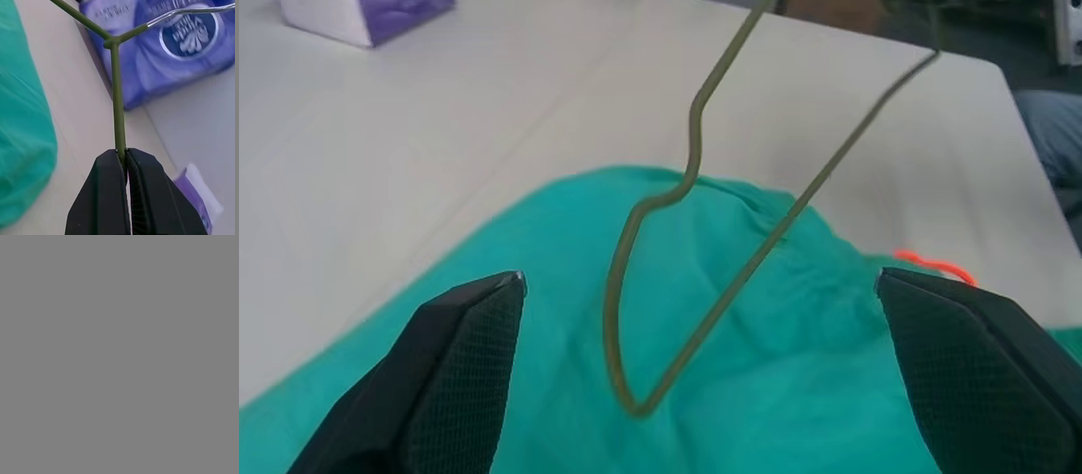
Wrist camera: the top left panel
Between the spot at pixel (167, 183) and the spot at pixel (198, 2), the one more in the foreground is the spot at pixel (167, 183).
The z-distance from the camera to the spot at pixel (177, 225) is 6.2 cm.
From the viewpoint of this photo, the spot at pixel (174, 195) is 7.1 cm away.
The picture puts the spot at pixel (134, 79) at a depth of 51.3 cm.
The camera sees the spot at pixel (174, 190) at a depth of 7.3 cm.
